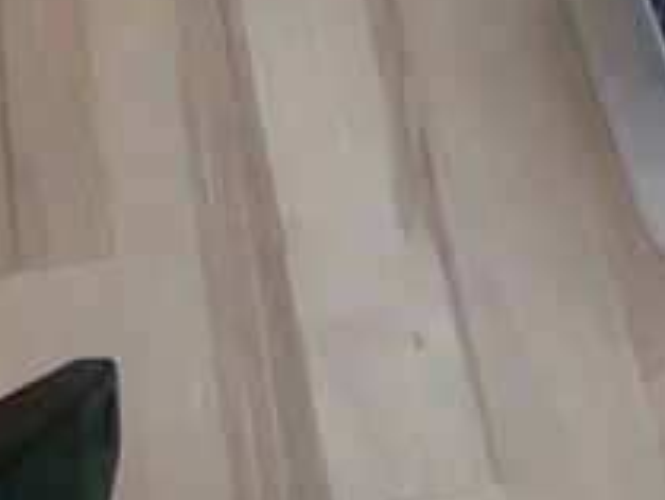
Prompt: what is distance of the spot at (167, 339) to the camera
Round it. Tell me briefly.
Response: About 28 centimeters from the camera.

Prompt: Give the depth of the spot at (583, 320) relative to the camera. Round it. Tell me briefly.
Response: Roughly 30 centimeters.

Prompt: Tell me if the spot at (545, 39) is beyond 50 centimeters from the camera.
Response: No

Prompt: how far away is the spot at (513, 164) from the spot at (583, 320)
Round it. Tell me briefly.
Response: Roughly 5 centimeters.

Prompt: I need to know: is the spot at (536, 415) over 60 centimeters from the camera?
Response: No

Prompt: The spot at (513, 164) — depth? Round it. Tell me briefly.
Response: About 31 centimeters.

